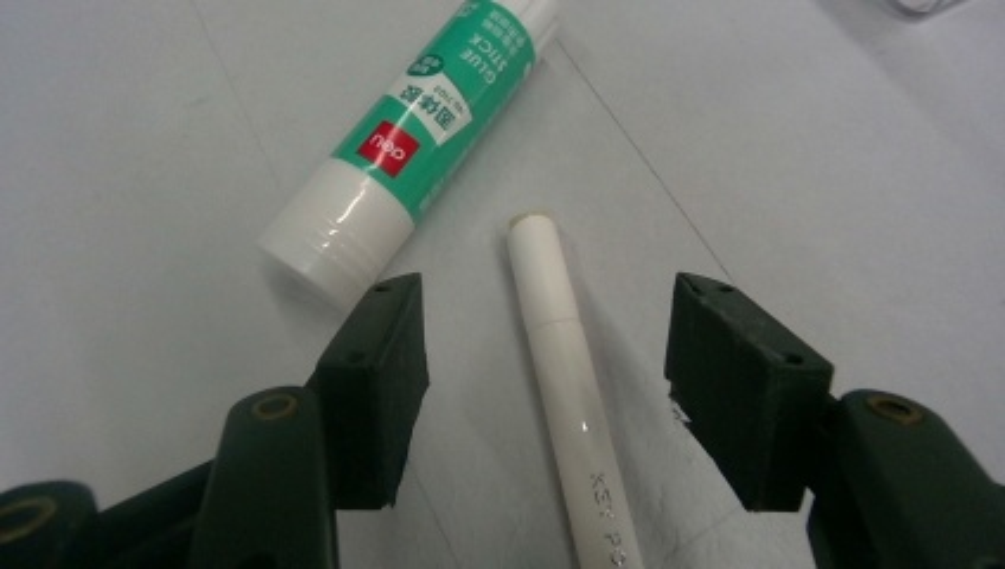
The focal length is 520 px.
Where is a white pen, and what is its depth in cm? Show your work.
Position in the image: (567, 380)
Edge pixels: (541, 402), (599, 388)
Span in pixels = √((599 - 541)² + (402 - 388)²) = 60 px
True span ≈ 1.3 cm
Distance from the camera = focal length × true span / span in pixels = 520 × 1.3 / 60 = 11.3 cm
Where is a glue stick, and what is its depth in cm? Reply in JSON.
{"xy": [415, 143], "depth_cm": 11.5}
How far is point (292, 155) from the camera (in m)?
0.141
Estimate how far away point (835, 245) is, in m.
0.137
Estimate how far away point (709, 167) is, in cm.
14.3
